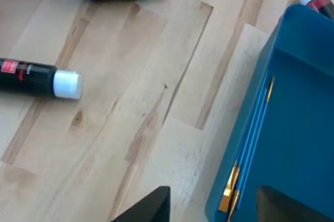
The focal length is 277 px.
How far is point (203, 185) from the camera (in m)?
0.303
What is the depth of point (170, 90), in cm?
31.4
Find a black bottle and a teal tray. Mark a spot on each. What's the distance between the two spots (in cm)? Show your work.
Black bottle: pixel (16, 75), depth ≈ 25.3 cm
Teal tray: pixel (325, 94), depth ≈ 35.4 cm
Difference across the image ≈ 33.4 cm
Depth difference = 35.4 − 25.3 = 10.1 cm
Distance = √(difference across the image² + depth difference²) = √(33.4² + 10.1²) = 34.9 cm
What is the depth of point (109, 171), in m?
0.285
